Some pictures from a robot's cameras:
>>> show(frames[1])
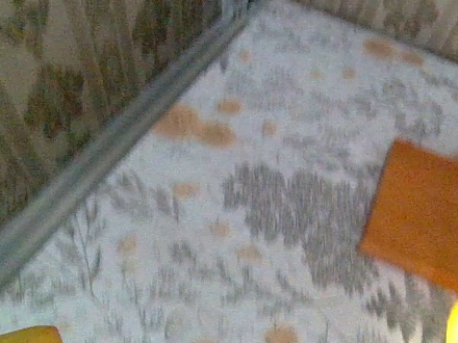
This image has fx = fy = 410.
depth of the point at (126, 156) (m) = 0.354
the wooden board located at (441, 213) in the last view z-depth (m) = 0.314
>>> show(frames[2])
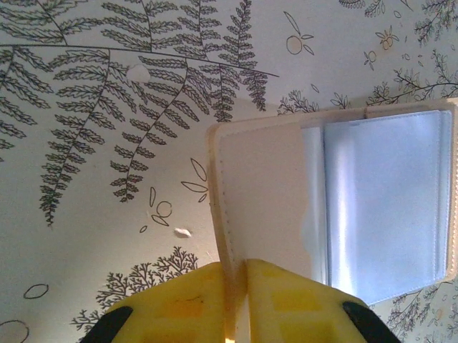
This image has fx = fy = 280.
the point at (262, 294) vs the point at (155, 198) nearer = point at (262, 294)
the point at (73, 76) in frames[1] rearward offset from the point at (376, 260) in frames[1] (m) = 0.062
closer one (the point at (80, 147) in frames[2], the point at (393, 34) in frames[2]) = point at (80, 147) in frames[2]
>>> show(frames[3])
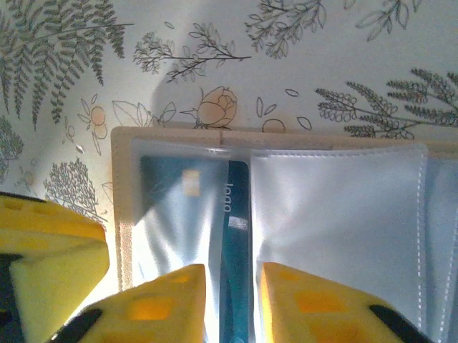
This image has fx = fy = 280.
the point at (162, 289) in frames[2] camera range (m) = 0.072
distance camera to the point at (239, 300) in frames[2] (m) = 0.100
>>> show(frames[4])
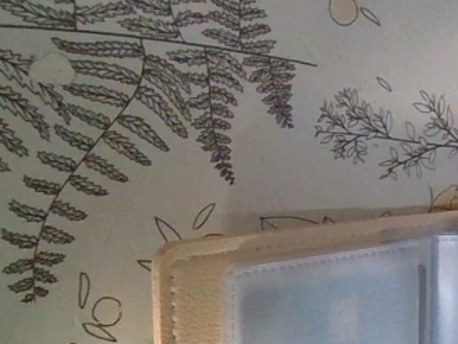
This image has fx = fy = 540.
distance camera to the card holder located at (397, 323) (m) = 0.131
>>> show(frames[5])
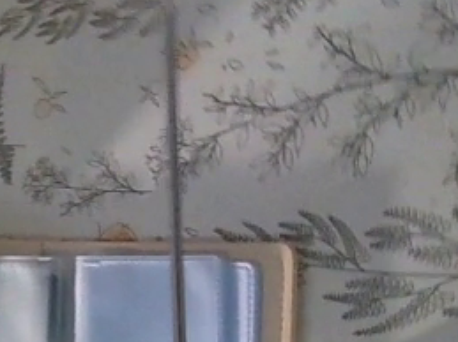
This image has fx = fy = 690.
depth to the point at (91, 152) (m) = 0.252
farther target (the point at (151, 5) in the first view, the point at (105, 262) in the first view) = point at (151, 5) in the first view
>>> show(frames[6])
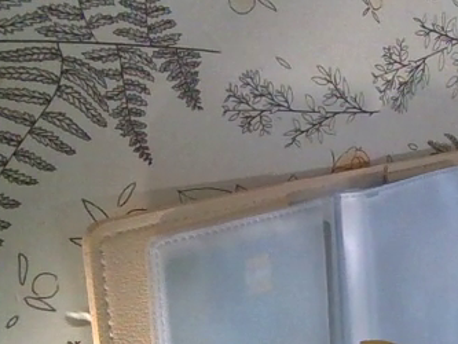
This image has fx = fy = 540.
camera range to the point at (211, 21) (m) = 0.142
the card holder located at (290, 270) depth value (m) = 0.152
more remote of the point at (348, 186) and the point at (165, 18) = point at (348, 186)
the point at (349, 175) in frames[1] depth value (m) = 0.355
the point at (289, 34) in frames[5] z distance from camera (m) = 0.221
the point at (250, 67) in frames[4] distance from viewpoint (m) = 0.123
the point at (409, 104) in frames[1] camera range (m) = 0.419
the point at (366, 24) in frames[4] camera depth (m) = 0.135
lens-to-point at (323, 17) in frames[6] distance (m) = 0.162
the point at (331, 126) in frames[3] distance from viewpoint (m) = 0.098
